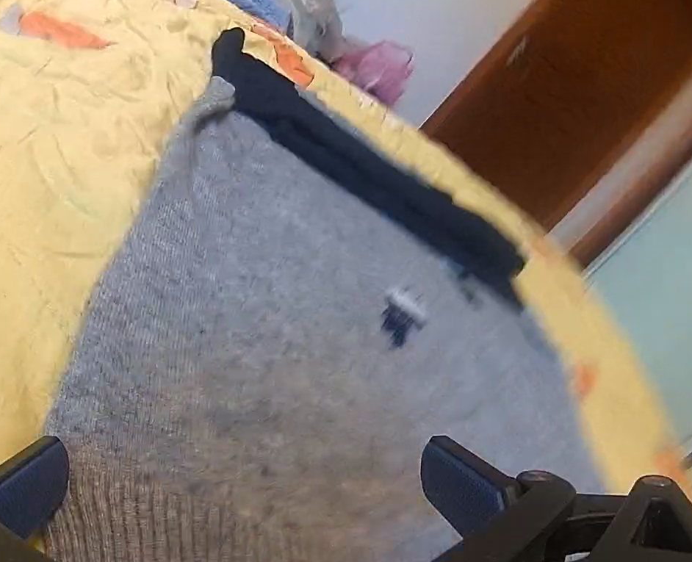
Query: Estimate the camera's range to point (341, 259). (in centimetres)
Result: Depth: 34.3cm.
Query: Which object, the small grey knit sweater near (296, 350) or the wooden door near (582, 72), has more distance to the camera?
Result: the wooden door
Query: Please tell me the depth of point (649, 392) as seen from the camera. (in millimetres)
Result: Looks like 864mm.
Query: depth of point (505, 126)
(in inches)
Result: About 102.5in from the camera.
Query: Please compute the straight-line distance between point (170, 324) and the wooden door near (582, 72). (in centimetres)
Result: Best guess: 279.4cm.
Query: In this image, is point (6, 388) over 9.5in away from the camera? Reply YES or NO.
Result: NO
